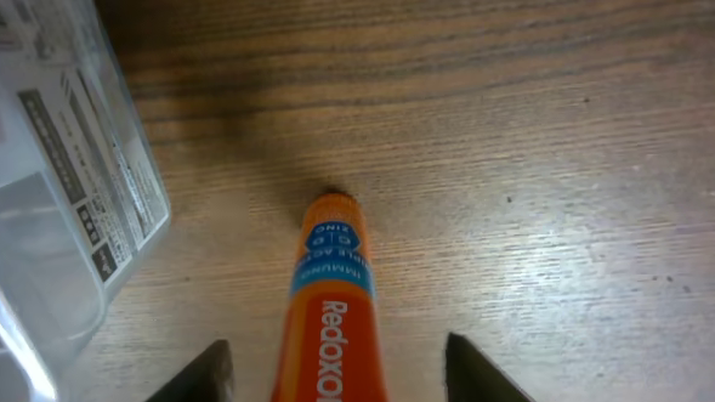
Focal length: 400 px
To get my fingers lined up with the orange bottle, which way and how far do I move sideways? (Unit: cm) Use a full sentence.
The lateral offset of the orange bottle from the gripper fingertips is 0.2 centimetres right.

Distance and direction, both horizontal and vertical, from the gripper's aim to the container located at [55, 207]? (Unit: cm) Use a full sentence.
Getting the TCP in line with the container located at [55, 207] takes 6.9 centimetres left and 3.2 centimetres up.

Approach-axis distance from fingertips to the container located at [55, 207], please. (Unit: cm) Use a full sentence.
Along the tool axis, the container located at [55, 207] sits beyond the tool tip by 2.0 centimetres.

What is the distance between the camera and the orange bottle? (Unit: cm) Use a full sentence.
The picture puts the orange bottle at a depth of 7.8 centimetres.

